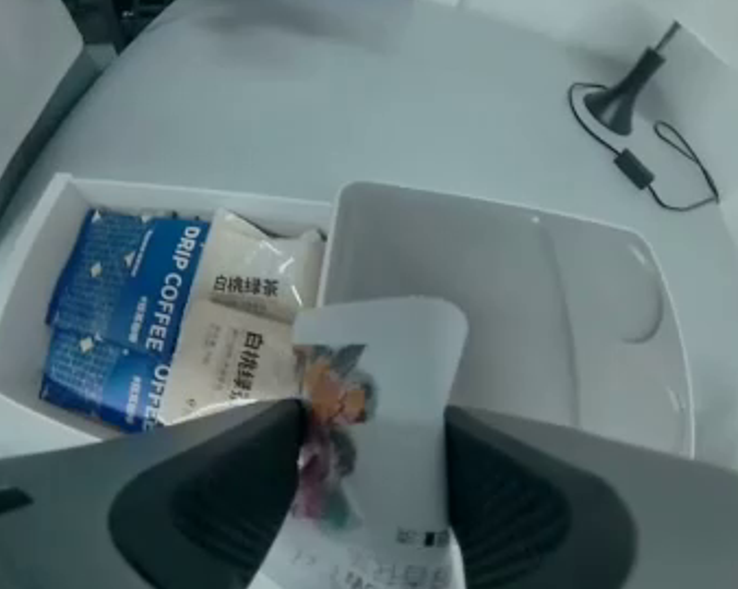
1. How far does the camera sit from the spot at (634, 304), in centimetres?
About 19.6 cm.
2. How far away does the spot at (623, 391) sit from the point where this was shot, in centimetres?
About 17.1 cm.
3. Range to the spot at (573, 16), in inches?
About 18.4 in.
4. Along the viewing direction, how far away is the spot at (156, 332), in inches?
About 7.4 in.
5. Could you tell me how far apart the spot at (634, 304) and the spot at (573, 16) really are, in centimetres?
About 68.0 cm.
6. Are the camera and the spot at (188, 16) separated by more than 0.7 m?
No.
